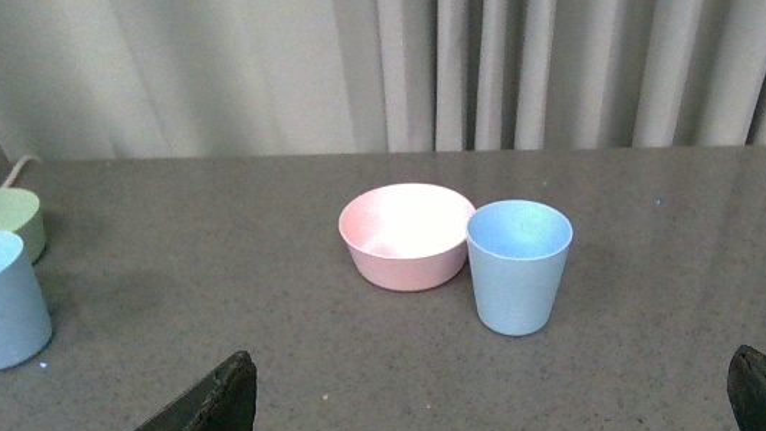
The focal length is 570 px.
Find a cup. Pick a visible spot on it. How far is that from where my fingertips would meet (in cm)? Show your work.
Where the fingertips would meet: pixel (488, 365), depth ≈ 10.0 cm
Cup: pixel (520, 237), depth ≈ 45.6 cm
Ahead = object depth − fingertip depth = 45.6 − 10.0 = 35.6 cm
Right of the fingertips ≈ 5.4 cm
Down from the fingertips ≈ -2.2 cm
Straight-line distance = √(ahead² + right² + down²) = √(35.6² + 5.4² + (-2.2)²) = 36.1 cm
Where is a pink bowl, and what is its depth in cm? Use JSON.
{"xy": [403, 230], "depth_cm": 55.1}
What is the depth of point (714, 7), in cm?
63.7
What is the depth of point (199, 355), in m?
0.426
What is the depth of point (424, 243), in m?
0.540
